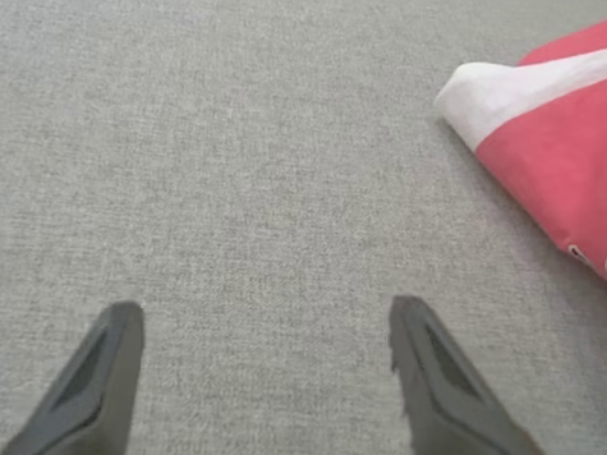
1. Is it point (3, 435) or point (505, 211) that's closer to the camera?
point (3, 435)
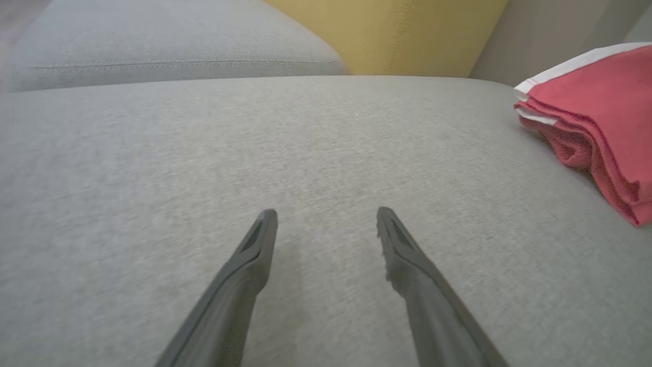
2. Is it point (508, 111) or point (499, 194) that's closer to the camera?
point (499, 194)
